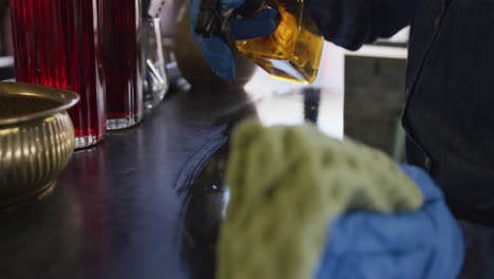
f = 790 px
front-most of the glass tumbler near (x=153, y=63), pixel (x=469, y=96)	pixel (x=469, y=96)
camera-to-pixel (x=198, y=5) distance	992 millimeters
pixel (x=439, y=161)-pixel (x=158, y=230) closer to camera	pixel (x=158, y=230)
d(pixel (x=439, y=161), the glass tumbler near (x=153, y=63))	439 millimeters
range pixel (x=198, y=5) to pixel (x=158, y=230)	347 millimeters
